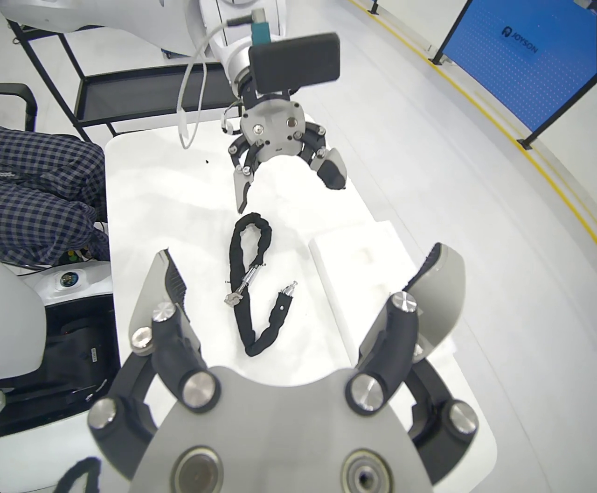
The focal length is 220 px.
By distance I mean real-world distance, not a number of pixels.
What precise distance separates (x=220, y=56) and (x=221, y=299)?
388 mm

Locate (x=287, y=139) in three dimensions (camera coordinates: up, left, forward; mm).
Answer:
(116, 0, 256)

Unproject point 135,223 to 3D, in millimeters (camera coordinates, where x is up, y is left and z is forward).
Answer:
(33, 331, 479)

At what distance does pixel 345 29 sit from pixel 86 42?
8.936ft

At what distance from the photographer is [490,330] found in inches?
43.69

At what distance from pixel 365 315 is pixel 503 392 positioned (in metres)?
1.23

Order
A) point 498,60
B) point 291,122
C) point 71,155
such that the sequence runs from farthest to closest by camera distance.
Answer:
point 498,60 > point 71,155 > point 291,122

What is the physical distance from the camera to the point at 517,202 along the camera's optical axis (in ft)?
5.26

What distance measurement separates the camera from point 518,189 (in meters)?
1.68

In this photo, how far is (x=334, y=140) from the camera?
1.59 m

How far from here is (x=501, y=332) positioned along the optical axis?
1.11 m

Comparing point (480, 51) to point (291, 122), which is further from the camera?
point (480, 51)

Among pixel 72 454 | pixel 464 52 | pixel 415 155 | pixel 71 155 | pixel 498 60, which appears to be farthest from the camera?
pixel 464 52

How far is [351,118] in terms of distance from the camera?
174.0 centimetres

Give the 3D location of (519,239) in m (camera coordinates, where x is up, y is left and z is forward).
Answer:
(0.001, -1.651, 1.437)

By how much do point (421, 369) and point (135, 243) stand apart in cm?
53.1

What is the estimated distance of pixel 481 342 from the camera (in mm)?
1075

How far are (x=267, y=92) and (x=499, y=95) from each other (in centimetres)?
323.8

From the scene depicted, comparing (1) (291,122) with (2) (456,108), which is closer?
(1) (291,122)

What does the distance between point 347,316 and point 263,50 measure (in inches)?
16.17

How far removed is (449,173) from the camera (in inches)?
63.74

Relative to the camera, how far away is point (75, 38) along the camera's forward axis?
177.1 cm

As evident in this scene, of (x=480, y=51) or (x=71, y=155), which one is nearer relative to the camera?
(x=71, y=155)
